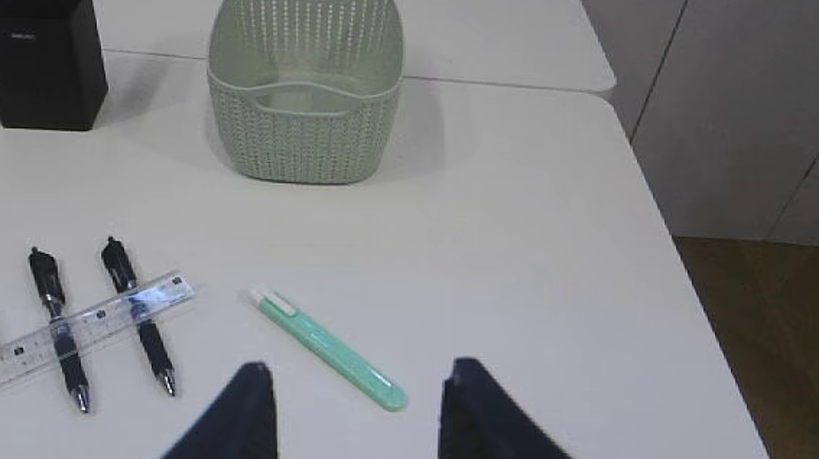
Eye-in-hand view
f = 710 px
- gripper tip distance to the mint-green pen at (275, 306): 350 mm.
